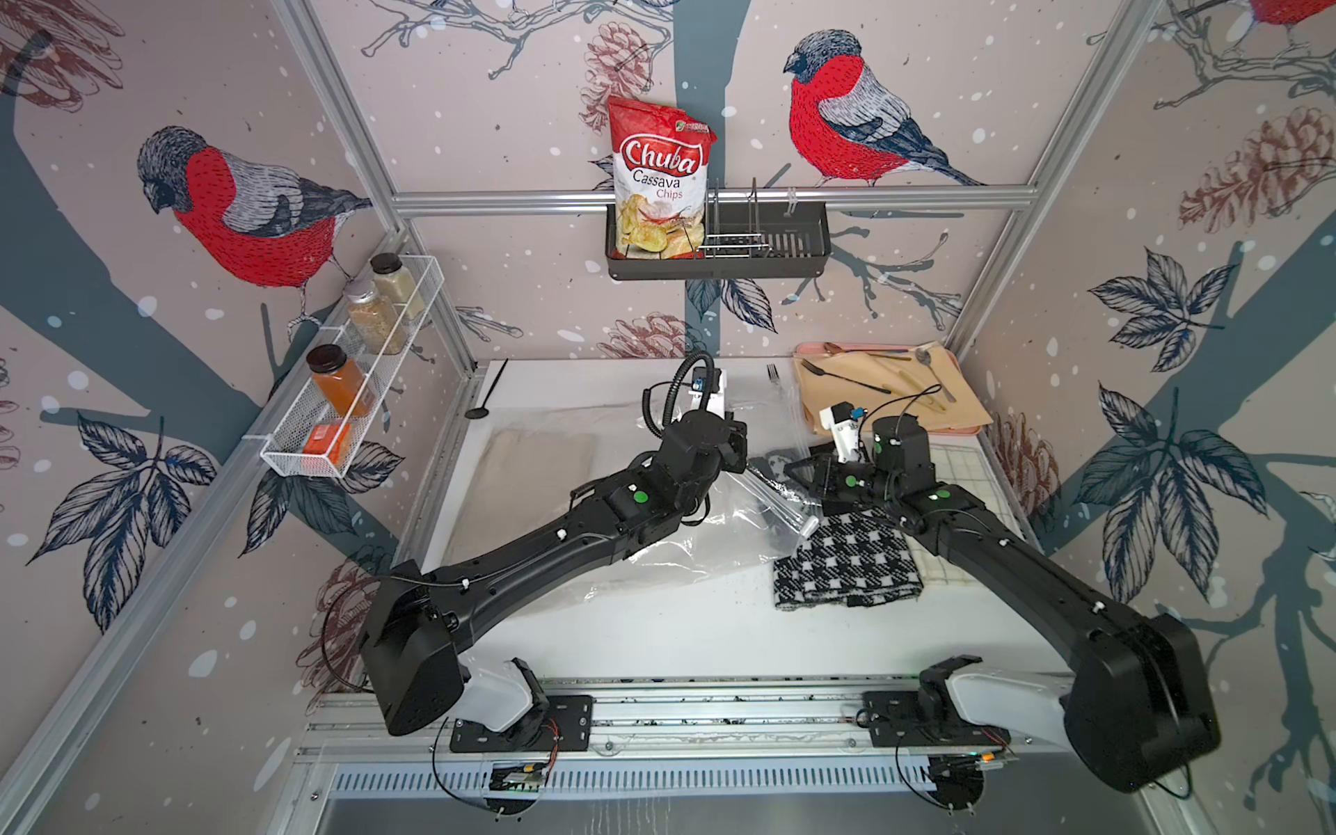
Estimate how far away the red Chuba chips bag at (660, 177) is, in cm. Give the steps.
True span ≈ 15.7 cm
Opposite edges: (613, 177), (708, 177)
Apparent span = 708 − 613 = 95 px
Focal length ≈ 510 px
Depth = focal length × true span ÷ apparent span = 510 × 15.7 ÷ 95 = 84.3 cm
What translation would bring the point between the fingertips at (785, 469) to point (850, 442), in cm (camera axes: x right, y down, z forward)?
8.5, -4.8, -6.5
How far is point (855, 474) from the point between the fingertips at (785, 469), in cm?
13.0
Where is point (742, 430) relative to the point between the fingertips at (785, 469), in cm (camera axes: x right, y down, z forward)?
-9.0, -7.3, -17.1
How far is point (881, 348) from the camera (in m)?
1.236
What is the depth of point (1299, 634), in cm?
57.1
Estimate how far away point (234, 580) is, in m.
0.640
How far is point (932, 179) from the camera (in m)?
0.964
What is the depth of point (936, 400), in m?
1.138
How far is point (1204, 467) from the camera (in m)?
0.671
